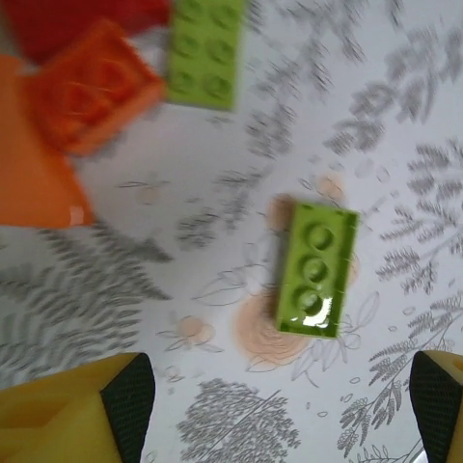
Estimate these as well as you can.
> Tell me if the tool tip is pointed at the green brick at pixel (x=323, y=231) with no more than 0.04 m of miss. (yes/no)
Yes
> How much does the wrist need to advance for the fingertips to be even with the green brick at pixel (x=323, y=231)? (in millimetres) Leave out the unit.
97
